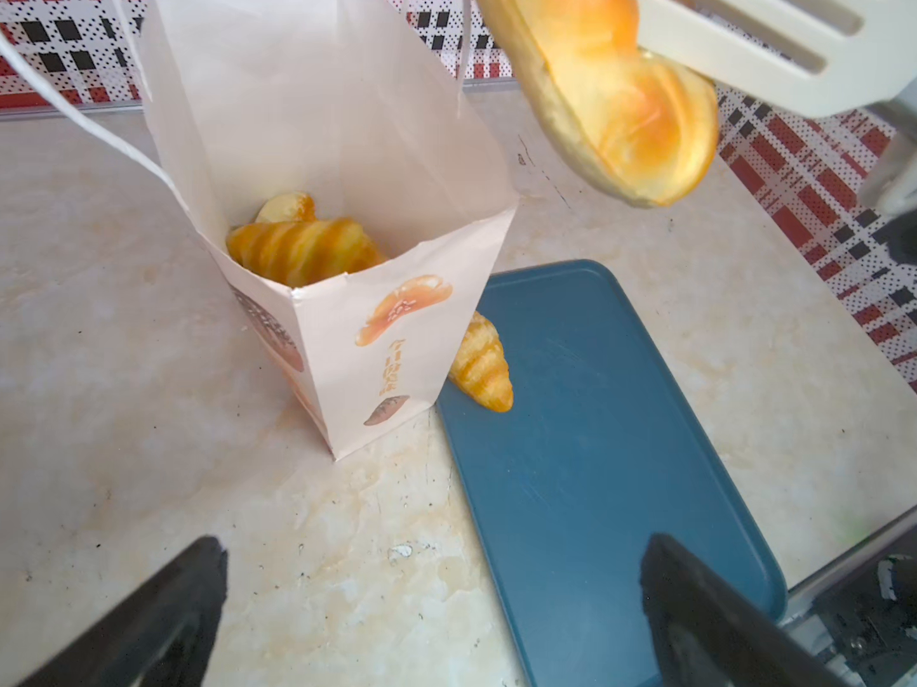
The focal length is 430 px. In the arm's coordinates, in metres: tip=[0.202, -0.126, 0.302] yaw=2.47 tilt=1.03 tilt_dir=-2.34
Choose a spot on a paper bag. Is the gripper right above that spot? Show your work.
Paper bag: pixel (299, 93)
Spot straight below the gripper: (371, 592)
Gap right in the picture ≈ -0.083 m
Gap up in the picture ≈ 0.301 m
Picture right, in the arm's axes = (cos(yaw), sin(yaw)) = (cos(2.47), sin(2.47)) = (-0.783, 0.622)
Picture up, in the arm's axes = (-sin(yaw), cos(yaw)) = (-0.622, -0.783)
Move = gap right × picture right + gap up × picture up = -0.083 × (-0.783, 0.622) + 0.301 × (-0.622, -0.783) = (-0.122, -0.287) m
Goal = tip + move = (0.202, -0.126) + (-0.122, -0.287) = (0.080, -0.413) m
Length of the move = √((-0.122)² + (-0.287)²) = 0.312 m
Lined up (within 0.02 m)? 0.312 ≥ 0.02, so no
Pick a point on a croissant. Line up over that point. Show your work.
Croissant: pixel (481, 368)
Spot straight below the gripper: (371, 592)
Gap right in the picture ≈ 0.091 m
Gap up in the picture ≈ 0.171 m
Picture right, in the arm's axes = (cos(yaw), sin(yaw)) = (cos(2.47), sin(2.47)) = (-0.783, 0.622)
Picture up, in the arm's axes = (-sin(yaw), cos(yaw)) = (-0.622, -0.783)
Move = gap right × picture right + gap up × picture up = 0.091 × (-0.783, 0.622) + 0.171 × (-0.622, -0.783) = (-0.178, -0.077) m
Goal = tip + move = (0.202, -0.126) + (-0.178, -0.077) = (0.024, -0.203) m
Length of the move = √((-0.178)² + (-0.077)²) = 0.194 m
Lined up to begin with (within 0.02 m)? 0.194 ≥ 0.02, so no
